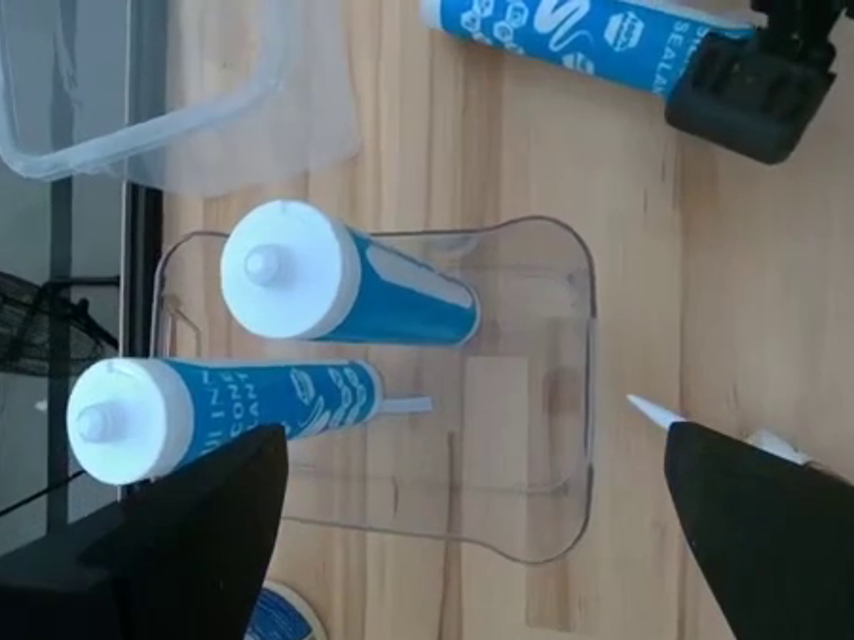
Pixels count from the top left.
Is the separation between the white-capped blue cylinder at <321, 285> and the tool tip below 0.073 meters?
no
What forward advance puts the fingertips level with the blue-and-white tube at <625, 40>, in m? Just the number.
0.273
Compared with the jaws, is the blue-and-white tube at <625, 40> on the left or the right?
right
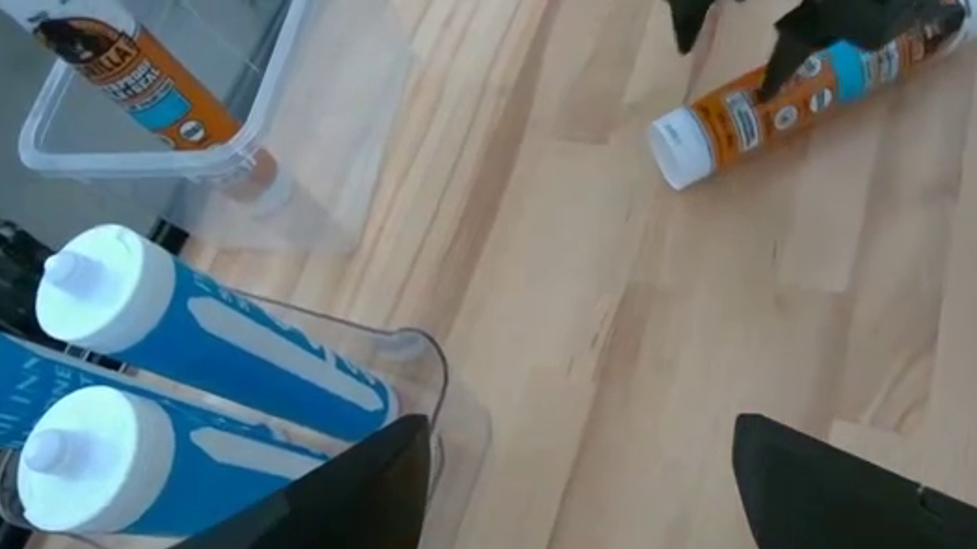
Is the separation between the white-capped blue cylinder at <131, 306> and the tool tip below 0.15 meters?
no
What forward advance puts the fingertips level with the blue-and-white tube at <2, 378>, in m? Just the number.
0.128
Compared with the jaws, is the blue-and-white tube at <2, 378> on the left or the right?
left
